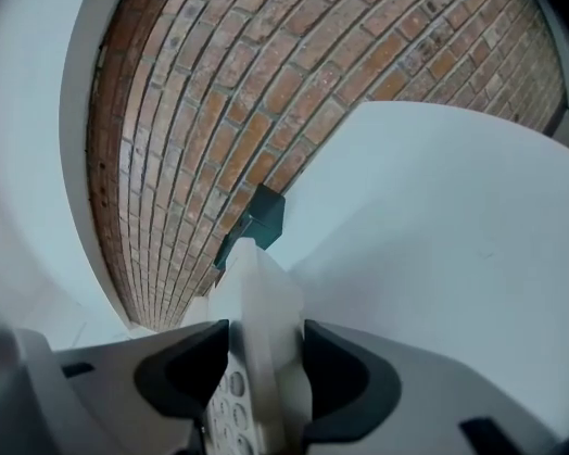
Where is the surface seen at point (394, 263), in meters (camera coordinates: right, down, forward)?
(0.095, 0.029, 0.127)

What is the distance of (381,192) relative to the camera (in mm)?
176

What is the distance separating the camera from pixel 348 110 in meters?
0.339

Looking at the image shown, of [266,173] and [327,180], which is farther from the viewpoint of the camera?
[266,173]

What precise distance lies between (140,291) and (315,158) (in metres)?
1.436

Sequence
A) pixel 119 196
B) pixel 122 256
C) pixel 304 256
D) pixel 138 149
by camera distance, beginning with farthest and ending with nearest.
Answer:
1. pixel 122 256
2. pixel 119 196
3. pixel 138 149
4. pixel 304 256

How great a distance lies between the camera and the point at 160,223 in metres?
0.538

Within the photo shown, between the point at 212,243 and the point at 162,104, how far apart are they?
48.6 cm

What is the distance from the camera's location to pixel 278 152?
40.2cm

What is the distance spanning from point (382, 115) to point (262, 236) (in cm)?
31.5

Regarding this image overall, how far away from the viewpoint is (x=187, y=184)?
0.448 meters

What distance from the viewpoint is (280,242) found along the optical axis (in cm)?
32.9

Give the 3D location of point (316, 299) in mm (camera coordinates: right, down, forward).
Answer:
(38, 82, 180)

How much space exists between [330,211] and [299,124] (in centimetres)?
25.1

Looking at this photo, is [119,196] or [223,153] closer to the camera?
[223,153]

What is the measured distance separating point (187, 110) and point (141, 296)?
142.8 cm

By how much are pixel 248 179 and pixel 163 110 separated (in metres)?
0.303

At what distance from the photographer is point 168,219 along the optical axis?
20.79 inches

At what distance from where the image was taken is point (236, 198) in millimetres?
480

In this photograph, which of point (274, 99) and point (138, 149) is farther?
point (138, 149)

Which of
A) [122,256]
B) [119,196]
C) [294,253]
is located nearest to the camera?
[294,253]

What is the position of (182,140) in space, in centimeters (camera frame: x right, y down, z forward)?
(-26.6, -24.2, 37.1)

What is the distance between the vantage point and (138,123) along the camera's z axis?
324 millimetres
